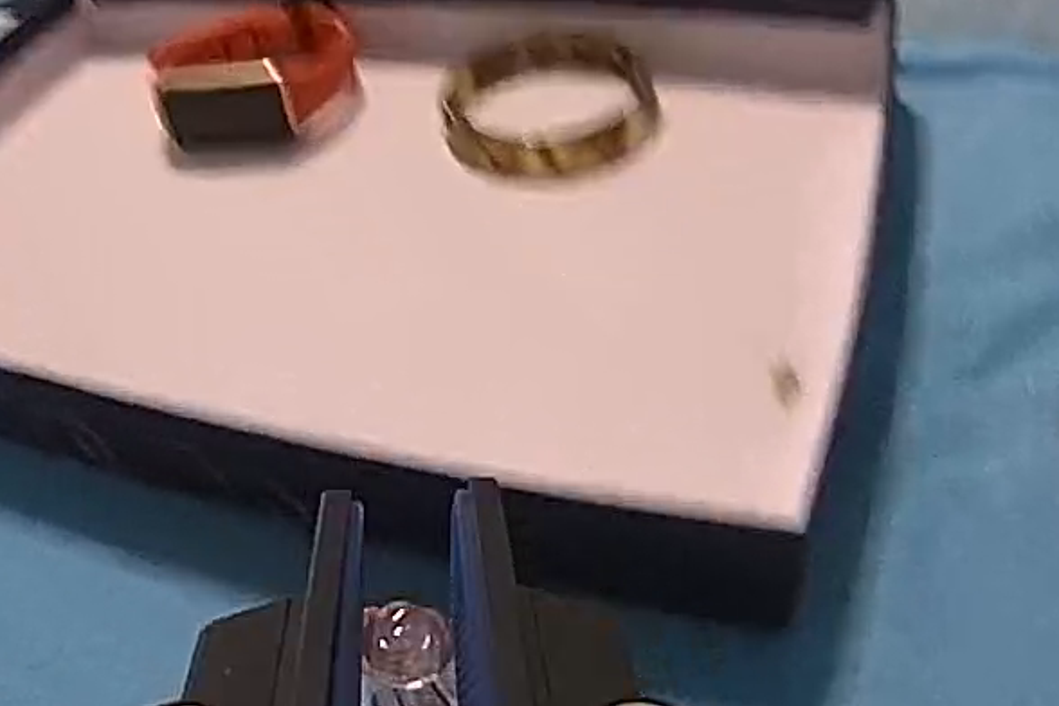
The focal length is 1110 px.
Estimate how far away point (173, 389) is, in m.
0.260
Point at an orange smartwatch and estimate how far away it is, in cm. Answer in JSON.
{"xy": [258, 74], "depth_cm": 32.1}
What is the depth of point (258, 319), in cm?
27.3
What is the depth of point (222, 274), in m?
0.290
